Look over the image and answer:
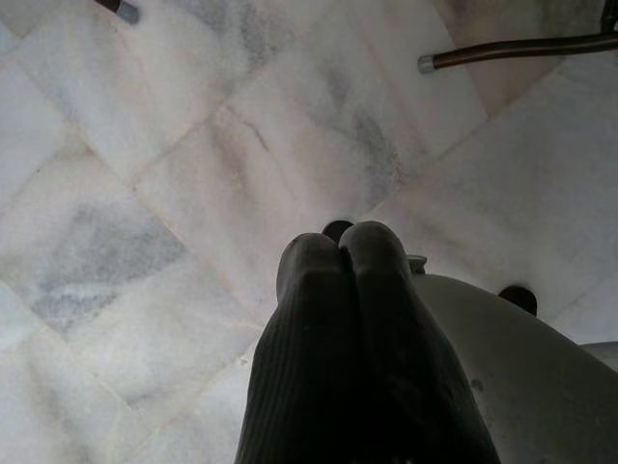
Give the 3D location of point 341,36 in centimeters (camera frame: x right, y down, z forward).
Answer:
(4.6, -30.7, 61.9)

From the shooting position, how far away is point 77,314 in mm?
645

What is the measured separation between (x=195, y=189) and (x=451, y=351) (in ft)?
2.002

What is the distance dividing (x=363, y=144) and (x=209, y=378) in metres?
0.458

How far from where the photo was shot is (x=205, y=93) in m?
0.625

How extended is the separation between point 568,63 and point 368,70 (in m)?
0.318

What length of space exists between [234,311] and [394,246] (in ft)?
1.931

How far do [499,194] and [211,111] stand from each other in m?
0.480

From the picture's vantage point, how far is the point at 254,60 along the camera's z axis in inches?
24.46

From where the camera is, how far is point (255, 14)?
617 millimetres

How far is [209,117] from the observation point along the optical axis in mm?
627

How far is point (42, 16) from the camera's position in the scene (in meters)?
0.619

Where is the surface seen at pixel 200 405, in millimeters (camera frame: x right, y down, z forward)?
(-186, 290, 652)

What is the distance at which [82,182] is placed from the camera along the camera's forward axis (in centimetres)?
63.3

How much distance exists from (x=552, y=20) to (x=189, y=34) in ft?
1.888

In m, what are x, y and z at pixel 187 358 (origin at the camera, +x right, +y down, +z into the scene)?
(-0.205, 0.210, 0.647)

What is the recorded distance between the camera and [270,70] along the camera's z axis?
2.041 ft

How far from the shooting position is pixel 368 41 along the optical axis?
62.0 centimetres
